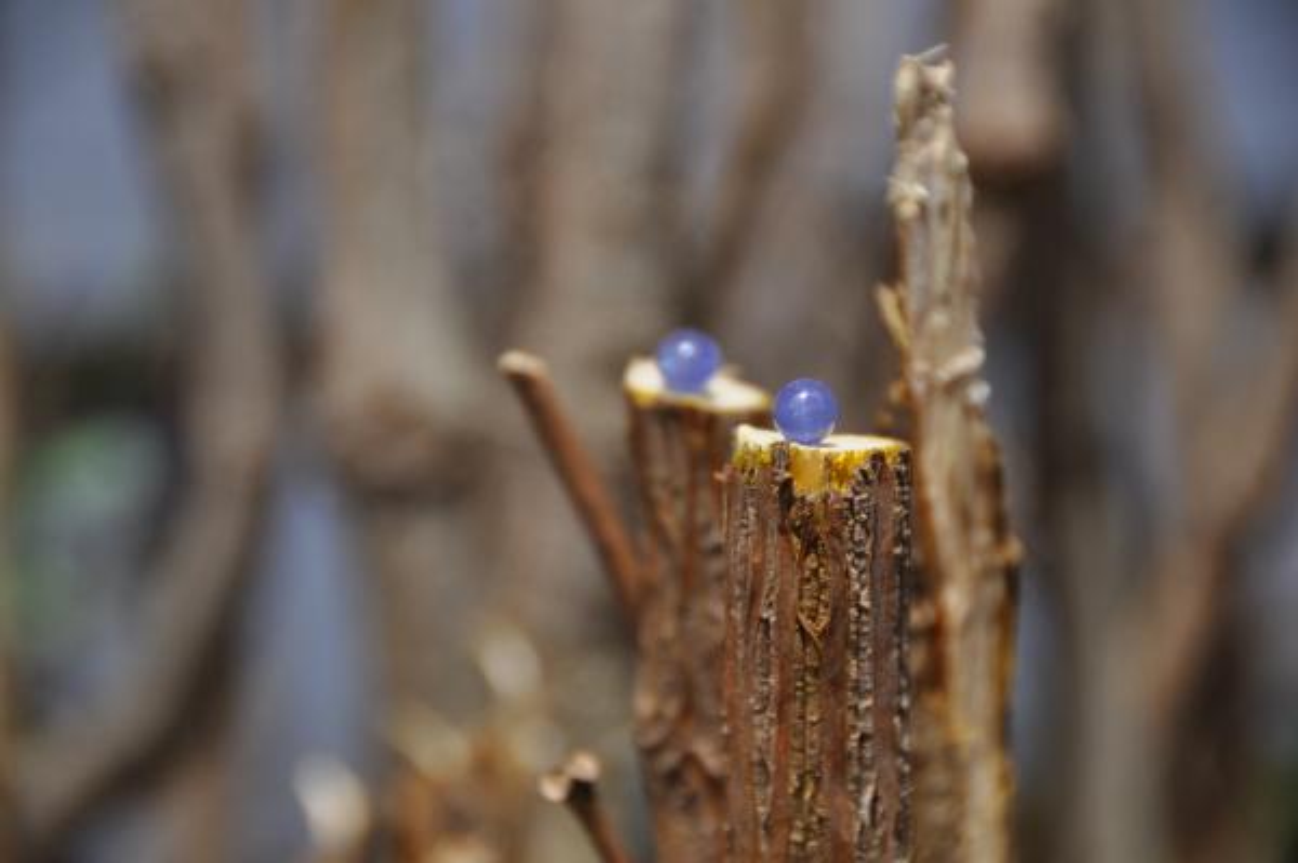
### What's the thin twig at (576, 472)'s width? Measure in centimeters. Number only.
0.5

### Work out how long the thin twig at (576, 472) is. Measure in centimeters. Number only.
4.2

